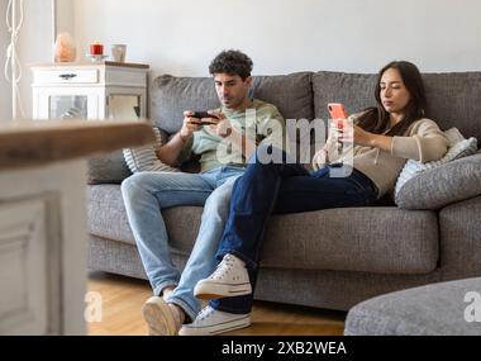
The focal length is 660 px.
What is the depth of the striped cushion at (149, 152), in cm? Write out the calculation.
Edges: (154, 126), (176, 171)
Actual size ~ 19.5 cm
Size in pixels = sqrt((176 - 154)**2 + (171 - 126)**2) = 50 px
Depth = focal length * actual size / size in pixels = 660 * 19.5 / 50 = 257.4 cm
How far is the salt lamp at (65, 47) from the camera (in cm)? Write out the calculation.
Edges: (65, 32), (65, 62)
Actual size ~ 15.5 cm
Size in pixels = 62 - 32 = 30 px
Depth = focal length * actual size / size in pixels = 660 * 15.5 / 30 = 341.0 cm
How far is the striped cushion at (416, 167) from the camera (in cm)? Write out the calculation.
Edges: (395, 184), (477, 139)
Actual size ~ 31.6 cm
Size in pixels = sqrt((477 - 395)**2 + (184 - 139)**2) = 94 px
Depth = focal length * actual size / size in pixels = 660 * 31.6 / 94 = 221.9 cm
